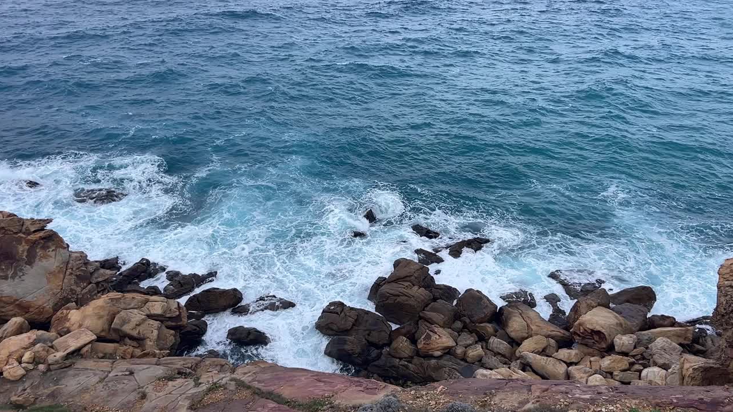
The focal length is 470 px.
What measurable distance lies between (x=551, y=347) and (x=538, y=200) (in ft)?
56.8

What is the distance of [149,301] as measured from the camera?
2846cm

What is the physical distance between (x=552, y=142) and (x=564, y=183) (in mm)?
7147

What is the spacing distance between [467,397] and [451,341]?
9121 millimetres

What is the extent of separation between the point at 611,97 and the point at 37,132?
66451 mm

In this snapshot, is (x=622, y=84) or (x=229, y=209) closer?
(x=229, y=209)

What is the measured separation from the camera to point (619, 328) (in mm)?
28412

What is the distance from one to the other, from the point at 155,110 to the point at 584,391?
53.8 m

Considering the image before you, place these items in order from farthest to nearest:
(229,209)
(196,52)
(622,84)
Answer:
(196,52), (622,84), (229,209)

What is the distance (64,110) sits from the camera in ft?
182

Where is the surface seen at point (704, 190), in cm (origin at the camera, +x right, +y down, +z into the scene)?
(3057, -140, 4258)

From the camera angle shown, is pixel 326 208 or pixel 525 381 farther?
pixel 326 208

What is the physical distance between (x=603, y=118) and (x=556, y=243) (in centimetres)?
2333

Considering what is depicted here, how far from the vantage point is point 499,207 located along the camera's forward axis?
41852mm

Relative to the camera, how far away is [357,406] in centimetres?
1946

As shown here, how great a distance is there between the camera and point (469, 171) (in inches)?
1824

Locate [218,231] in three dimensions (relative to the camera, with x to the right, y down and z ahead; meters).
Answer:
(-12.35, 2.11, 39.18)

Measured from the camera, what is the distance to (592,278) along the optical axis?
1363 inches

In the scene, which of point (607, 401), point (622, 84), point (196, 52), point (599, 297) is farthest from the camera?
point (196, 52)

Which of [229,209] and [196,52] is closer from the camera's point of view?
[229,209]

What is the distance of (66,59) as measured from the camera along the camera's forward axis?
68.9 meters

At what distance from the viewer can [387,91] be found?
6123 cm

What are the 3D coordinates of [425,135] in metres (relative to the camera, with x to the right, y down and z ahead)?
(6.49, -7.75, 51.57)
